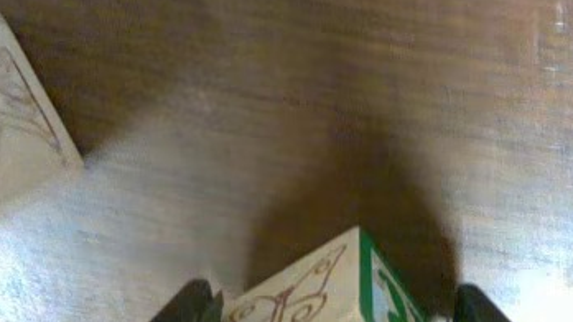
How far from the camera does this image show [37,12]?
0.321 feet

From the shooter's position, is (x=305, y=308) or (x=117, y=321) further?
(x=117, y=321)

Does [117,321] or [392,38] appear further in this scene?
[117,321]

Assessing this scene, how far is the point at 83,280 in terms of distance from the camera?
0.113 m

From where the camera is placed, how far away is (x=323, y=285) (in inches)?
3.41

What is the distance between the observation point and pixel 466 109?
90mm

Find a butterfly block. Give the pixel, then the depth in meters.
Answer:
(305, 306), 0.084 meters

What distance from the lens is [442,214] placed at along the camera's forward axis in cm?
9.6

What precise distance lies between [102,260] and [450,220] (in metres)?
0.068

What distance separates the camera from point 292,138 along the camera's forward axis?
9.6 cm

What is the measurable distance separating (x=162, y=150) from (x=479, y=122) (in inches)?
2.27

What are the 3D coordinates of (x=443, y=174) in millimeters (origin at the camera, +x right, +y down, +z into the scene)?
(28, 2, 94)

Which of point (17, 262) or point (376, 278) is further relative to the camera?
point (17, 262)

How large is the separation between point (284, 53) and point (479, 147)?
0.124ft

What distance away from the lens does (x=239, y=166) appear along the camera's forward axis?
0.328ft

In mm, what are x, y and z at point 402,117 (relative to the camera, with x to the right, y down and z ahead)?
(20, -8, 92)

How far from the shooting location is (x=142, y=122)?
0.101 meters
